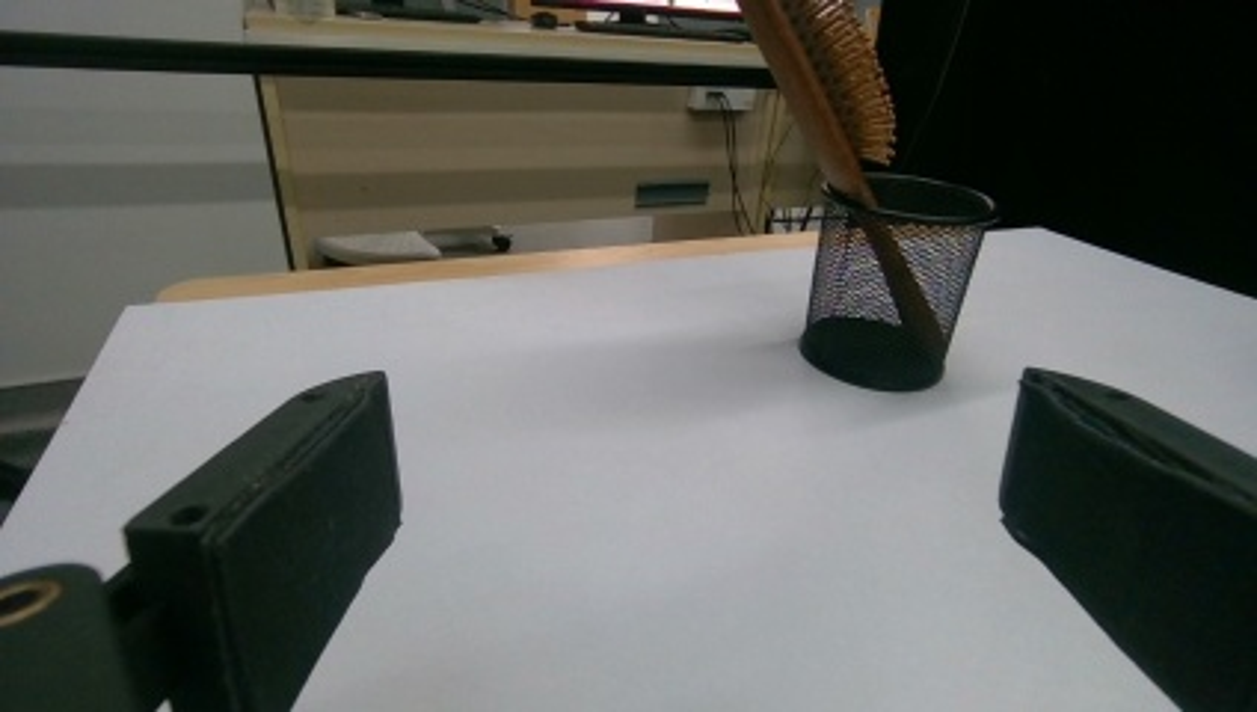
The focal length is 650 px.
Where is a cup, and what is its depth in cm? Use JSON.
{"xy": [941, 226], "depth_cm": 30.5}
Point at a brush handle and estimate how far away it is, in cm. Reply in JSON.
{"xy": [813, 93], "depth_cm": 29.1}
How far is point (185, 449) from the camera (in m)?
0.264
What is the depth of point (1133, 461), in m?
0.070
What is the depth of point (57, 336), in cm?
122.8
